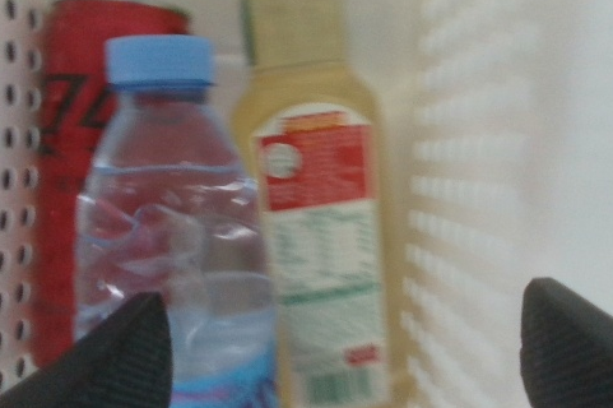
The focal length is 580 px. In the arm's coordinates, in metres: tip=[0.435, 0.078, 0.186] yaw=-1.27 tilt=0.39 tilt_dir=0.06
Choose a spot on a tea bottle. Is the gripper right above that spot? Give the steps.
Tea bottle: at (312, 208)
Going straight down, the gripper lands at: (319, 270)
Gap right in the image ≈ -0.002 m
Gap up in the image ≈ 0.023 m
Image right, in the arm's axes = (cos(yaw), sin(yaw)) = (cos(-1.27), sin(-1.27)) = (0.296, -0.955)
Image up, in the arm's axes = (-sin(yaw), cos(yaw)) = (0.955, 0.296)
Move = gap right × image right + gap up × image up = -0.002 × (0.296, -0.955) + 0.023 × (0.955, 0.296) = (0.021, 0.009) m
New position = tip + move = (0.435, 0.078) + (0.021, 0.009) = (0.456, 0.087) m
Distance to move = √(0.021² + 0.009²) = 0.023 m
Lined up (within 0.02 m)? 0.023 ≥ 0.02, so no
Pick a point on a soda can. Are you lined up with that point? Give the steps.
Soda can: at (70, 105)
Going straight down, the gripper lands at: (319, 270)
Gap right in the image ≈ -0.092 m
Gap up in the image ≈ 0.065 m
Image right, in the arm's axes = (cos(yaw), sin(yaw)) = (cos(-1.27), sin(-1.27)) = (0.296, -0.955)
Image up, in the arm's axes = (-sin(yaw), cos(yaw)) = (0.955, 0.296)
Move = gap right × image right + gap up × image up = -0.092 × (0.296, -0.955) + 0.065 × (0.955, 0.296) = (0.035, 0.107) m
New position = tip + move = (0.435, 0.078) + (0.035, 0.107) = (0.470, 0.185) m
Distance to move = √(0.035² + 0.107²) = 0.113 m
Lined up (within 0.02 m)? 0.113 ≥ 0.02, so no
